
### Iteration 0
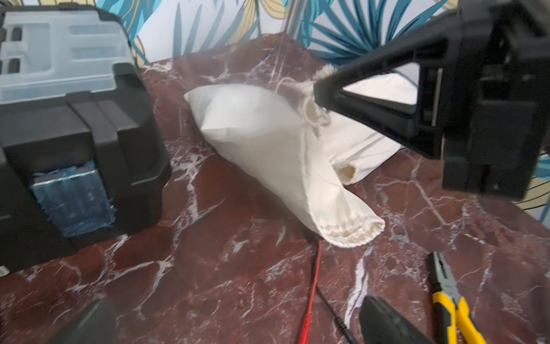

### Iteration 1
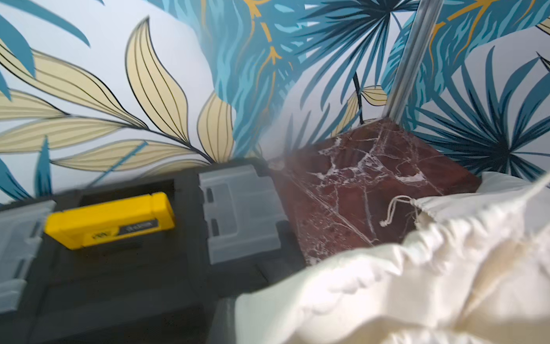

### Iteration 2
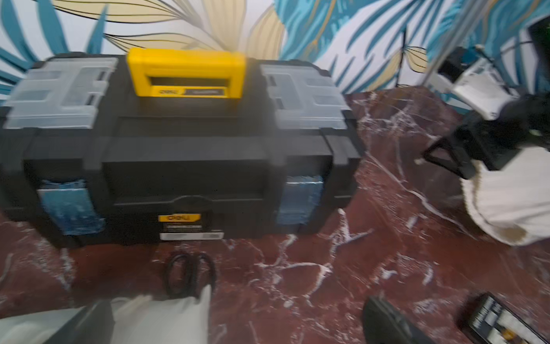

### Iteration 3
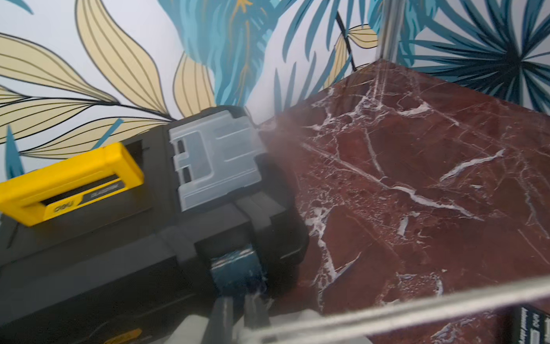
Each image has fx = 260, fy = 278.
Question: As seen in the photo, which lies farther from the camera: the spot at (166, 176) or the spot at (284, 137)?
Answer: spot at (284, 137)

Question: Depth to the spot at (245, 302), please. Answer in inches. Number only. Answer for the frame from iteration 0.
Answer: 12.0

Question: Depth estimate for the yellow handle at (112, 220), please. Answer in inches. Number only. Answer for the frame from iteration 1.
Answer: 10.1

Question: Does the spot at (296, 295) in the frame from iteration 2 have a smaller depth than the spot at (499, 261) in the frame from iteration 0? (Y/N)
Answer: Y.

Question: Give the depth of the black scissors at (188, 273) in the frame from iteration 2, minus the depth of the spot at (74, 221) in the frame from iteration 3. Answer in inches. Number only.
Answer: 4.4

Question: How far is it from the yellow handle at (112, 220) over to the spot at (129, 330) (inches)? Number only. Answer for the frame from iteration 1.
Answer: 4.2

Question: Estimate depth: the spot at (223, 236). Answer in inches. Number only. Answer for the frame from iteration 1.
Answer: 11.9

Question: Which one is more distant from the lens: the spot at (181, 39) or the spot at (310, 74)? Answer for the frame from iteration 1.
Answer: spot at (310, 74)

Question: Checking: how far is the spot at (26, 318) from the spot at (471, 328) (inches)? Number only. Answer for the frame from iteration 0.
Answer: 19.0

